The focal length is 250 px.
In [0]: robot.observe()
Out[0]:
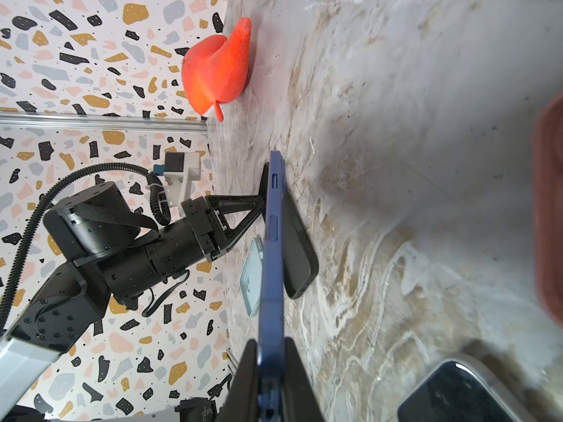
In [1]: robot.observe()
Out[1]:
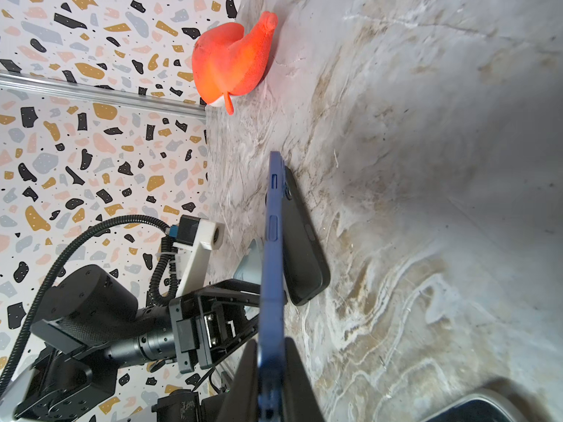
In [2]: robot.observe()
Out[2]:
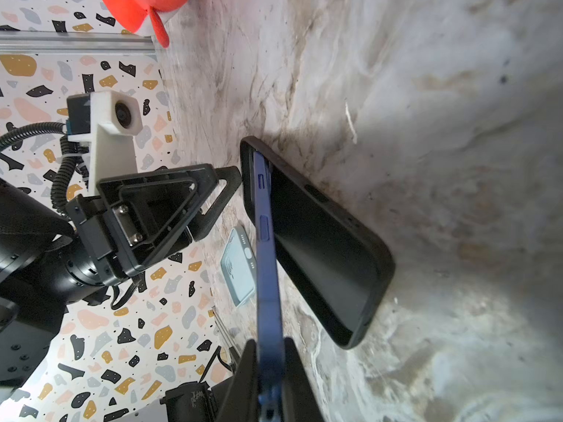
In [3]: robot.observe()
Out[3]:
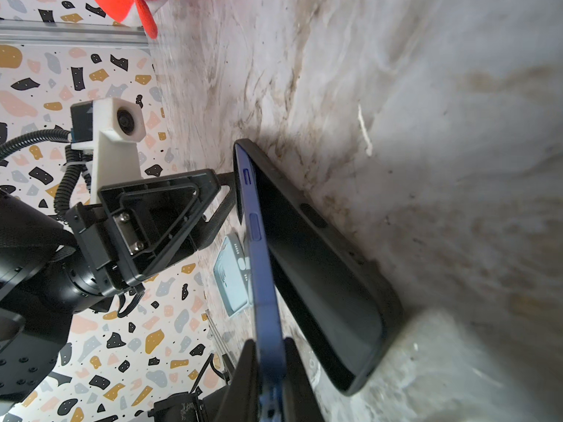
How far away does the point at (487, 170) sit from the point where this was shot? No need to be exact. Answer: 6 centimetres
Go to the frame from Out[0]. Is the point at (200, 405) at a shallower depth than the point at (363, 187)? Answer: no
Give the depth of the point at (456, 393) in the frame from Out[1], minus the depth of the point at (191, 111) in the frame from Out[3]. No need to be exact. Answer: -19 centimetres
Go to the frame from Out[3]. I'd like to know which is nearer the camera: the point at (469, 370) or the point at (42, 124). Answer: the point at (469, 370)
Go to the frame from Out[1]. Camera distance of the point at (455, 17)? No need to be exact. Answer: 14 centimetres
